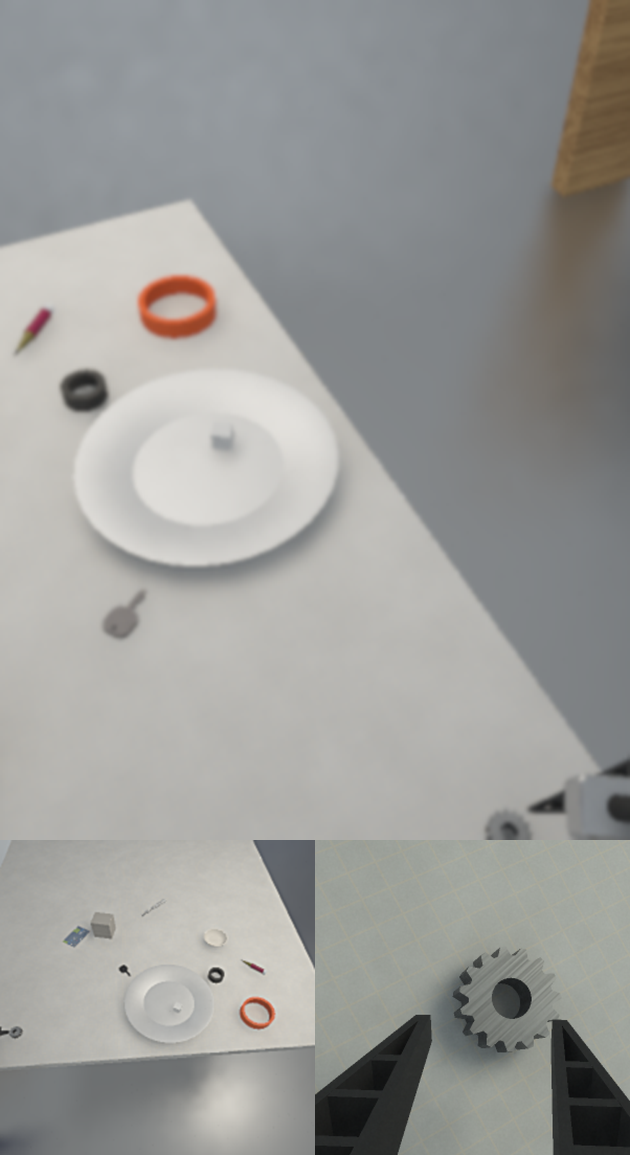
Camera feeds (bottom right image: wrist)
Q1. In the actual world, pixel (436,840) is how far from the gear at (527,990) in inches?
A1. 2.3

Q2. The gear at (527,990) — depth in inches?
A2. 6.5

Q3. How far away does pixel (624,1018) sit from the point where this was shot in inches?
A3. 7.2

